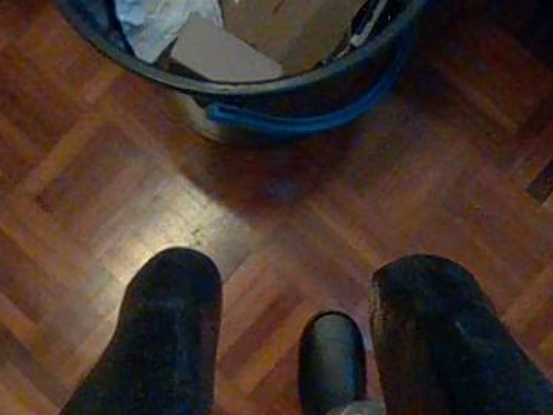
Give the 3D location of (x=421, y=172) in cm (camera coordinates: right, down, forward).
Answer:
(15.3, -3.5, 64.2)

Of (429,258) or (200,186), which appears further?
(200,186)

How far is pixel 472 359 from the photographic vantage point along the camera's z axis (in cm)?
6.9

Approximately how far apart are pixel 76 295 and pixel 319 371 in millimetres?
267

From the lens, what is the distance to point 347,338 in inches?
23.55

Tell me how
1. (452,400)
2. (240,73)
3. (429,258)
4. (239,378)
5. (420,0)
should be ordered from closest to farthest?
1. (452,400)
2. (429,258)
3. (420,0)
4. (240,73)
5. (239,378)

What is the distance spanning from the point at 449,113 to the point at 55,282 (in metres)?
0.456

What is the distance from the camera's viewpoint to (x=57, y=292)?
62.3cm

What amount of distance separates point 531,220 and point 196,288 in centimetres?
62.3

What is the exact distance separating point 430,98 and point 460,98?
32 mm

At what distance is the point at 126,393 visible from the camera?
0.061 metres

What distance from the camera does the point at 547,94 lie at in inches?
25.80

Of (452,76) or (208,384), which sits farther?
(452,76)

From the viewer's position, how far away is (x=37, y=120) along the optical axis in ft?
2.103

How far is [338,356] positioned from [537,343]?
0.215m

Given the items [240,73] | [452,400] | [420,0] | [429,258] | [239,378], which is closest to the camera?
[452,400]

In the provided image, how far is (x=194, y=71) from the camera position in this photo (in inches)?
16.92

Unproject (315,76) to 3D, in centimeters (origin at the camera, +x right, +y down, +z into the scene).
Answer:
(2.3, -7.7, 36.5)

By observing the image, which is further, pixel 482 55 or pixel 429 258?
pixel 482 55

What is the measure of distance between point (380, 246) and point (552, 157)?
0.207 m

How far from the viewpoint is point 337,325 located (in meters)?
0.603

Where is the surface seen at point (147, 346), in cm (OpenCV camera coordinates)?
(-1.5, 1.6, 6.8)

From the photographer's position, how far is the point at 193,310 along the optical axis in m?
0.078
